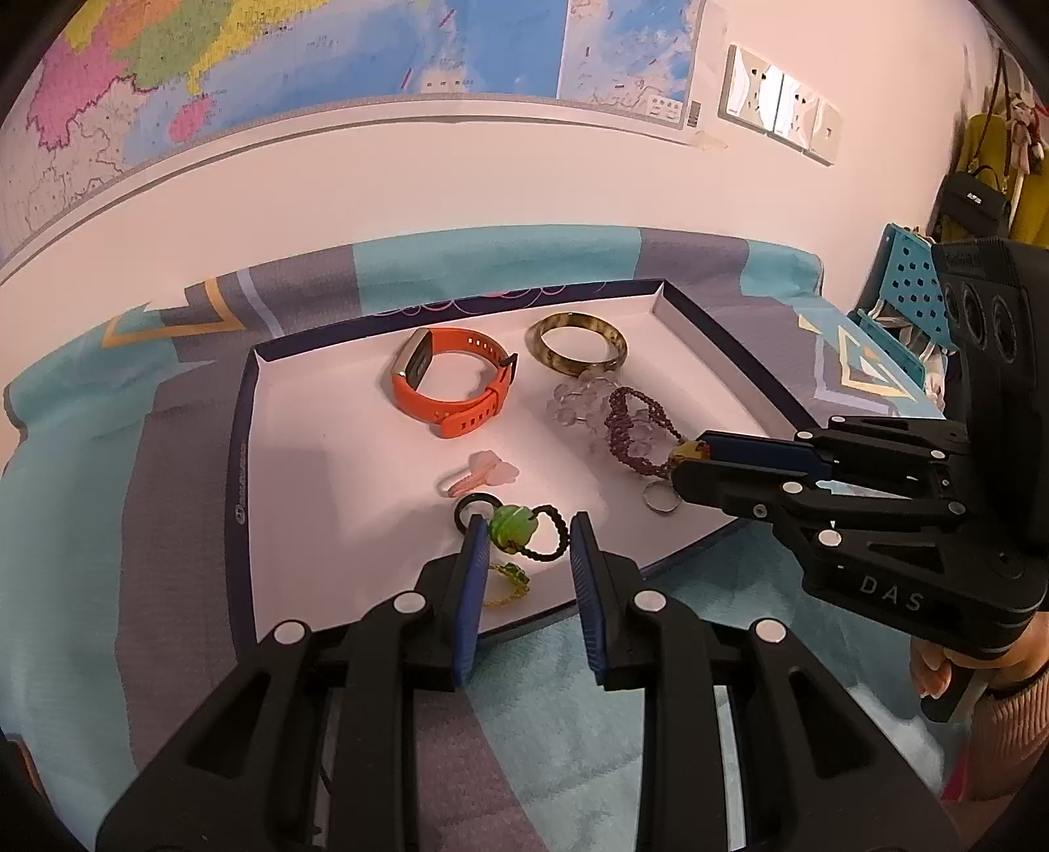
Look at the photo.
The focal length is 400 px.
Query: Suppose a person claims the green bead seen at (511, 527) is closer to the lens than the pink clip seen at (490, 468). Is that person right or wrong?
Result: right
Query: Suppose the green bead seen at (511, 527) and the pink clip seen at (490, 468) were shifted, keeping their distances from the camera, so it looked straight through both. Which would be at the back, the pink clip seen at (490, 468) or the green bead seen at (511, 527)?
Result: the pink clip
